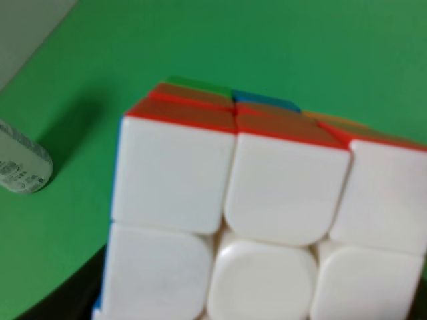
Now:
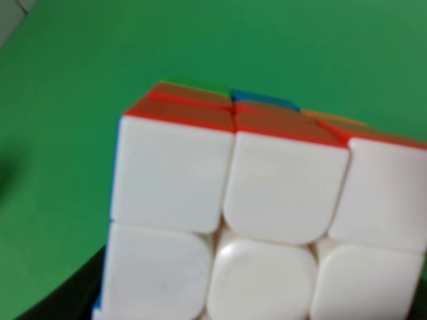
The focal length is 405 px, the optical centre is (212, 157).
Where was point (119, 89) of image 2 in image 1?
[211, 37]
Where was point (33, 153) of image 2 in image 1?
[119, 94]
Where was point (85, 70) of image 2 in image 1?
[176, 15]
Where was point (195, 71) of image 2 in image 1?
[295, 25]
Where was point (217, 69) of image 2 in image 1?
[319, 25]
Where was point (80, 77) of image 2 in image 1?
[171, 22]
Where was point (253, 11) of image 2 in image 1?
out of view
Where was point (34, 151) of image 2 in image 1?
[121, 91]
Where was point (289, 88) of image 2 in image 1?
[400, 53]
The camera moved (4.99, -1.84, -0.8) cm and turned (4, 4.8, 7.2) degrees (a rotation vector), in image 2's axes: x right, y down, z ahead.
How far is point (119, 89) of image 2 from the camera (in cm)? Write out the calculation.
In image 1: (211, 37)
Lens distortion: small
With the camera's turn undone = (211, 37) rotated by (-4, -4.8, -7.2) degrees = (164, 70)
Disparity in x = 164 - 119 = 45 px
Pixels from centre = 164 - 212 = -48 px
Depth = (focal length * move right - pixels from centre * move ahead) / disparity = (405 * 4.99 - (-48) * (-0.8)) / 45 = (2020.95 - 38.4) / 45 = 1982.55 / 45 = 44.1 cm
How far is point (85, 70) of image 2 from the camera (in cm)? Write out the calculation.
In image 1: (176, 15)
Lens distortion: small
With the camera's turn undone = (176, 15) rotated by (-4, -4.8, -7.2) degrees = (127, 52)
Disparity in x = 127 - 85 = 42 px
Pixels from centre = 127 - 212 = -85 px
Depth = (focal length * move right - pixels from centre * move ahead) / disparity = (405 * 4.99 - (-85) * (-0.8)) / 42 = (2020.95 - 68) / 42 = 1952.95 / 42 = 46.5 cm
